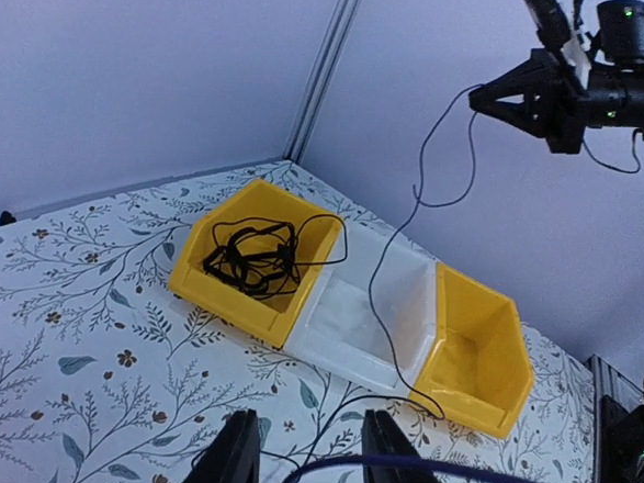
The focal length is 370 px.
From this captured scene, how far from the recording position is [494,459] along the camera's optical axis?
314mm

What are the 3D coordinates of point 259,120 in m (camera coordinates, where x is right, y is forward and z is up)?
(-0.114, 0.656, 0.222)

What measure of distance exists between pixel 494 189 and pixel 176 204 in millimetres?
503

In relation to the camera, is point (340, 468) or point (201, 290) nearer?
point (340, 468)

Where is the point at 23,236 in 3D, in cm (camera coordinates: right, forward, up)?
(-32.7, 32.1, 0.4)

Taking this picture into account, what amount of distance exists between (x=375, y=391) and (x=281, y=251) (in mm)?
185

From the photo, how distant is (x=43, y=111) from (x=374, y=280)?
1.472 feet

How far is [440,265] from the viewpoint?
0.433 metres

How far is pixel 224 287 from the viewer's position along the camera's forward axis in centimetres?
32.4

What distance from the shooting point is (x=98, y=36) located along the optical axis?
32.7 centimetres

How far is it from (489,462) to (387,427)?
1.078 ft

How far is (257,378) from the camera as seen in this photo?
1.023ft

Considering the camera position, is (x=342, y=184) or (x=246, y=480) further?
(x=342, y=184)

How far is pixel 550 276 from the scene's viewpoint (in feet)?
1.859

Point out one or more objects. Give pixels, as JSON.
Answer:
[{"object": "hanging cable", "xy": [372, 294]}]

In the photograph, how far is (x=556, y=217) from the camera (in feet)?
1.762

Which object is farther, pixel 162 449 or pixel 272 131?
pixel 272 131

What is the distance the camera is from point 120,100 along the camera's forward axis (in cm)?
40.6
